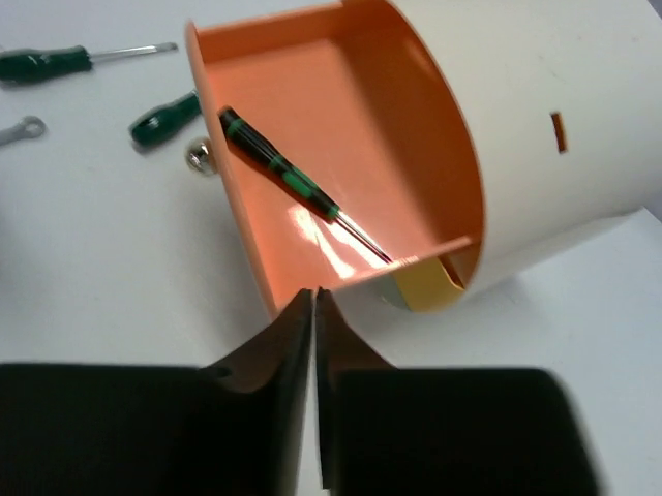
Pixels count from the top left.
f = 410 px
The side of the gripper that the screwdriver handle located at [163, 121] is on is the left.
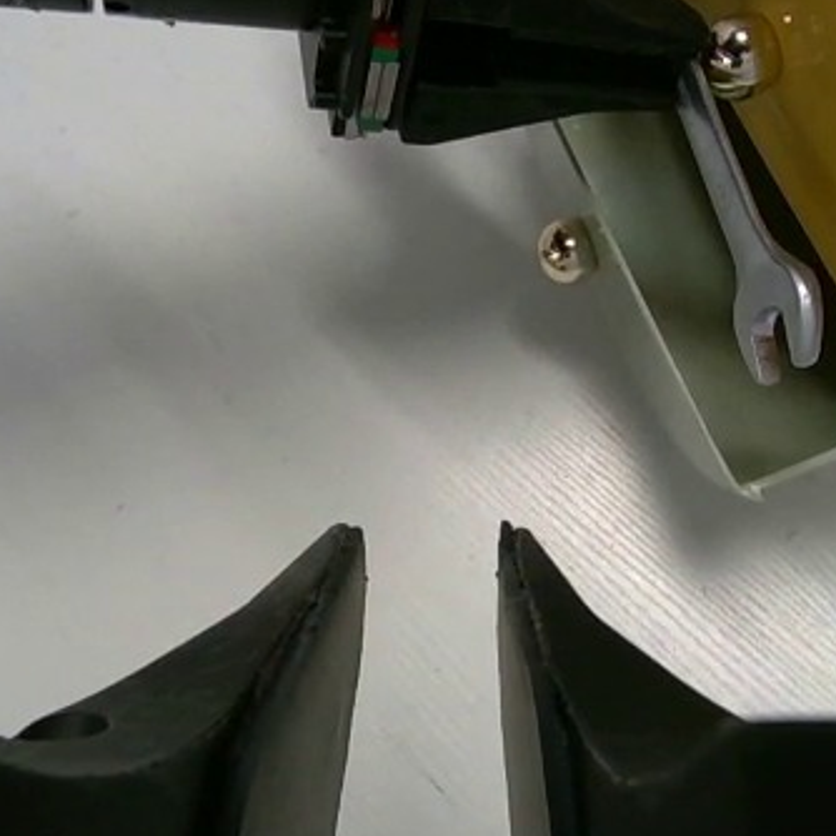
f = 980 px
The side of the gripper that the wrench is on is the right.
